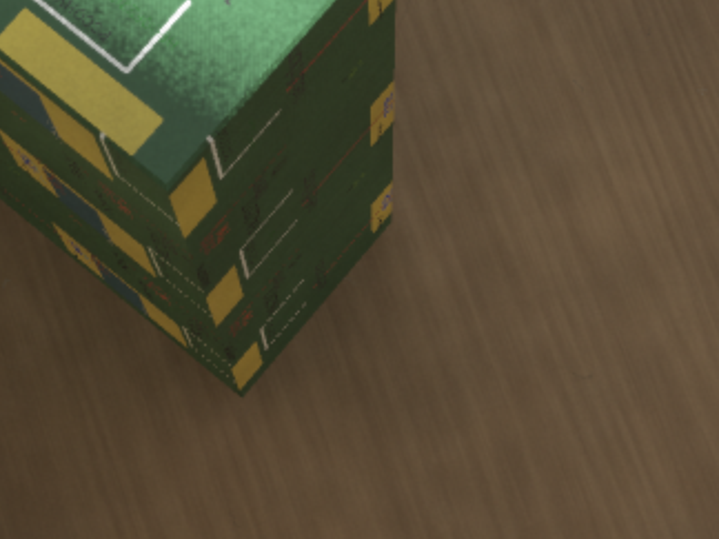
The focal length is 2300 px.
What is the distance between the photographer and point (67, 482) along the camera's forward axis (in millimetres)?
596

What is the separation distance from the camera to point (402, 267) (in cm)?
60.7

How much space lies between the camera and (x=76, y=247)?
575mm

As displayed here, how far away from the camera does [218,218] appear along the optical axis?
43.4cm

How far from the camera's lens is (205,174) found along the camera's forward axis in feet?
1.318
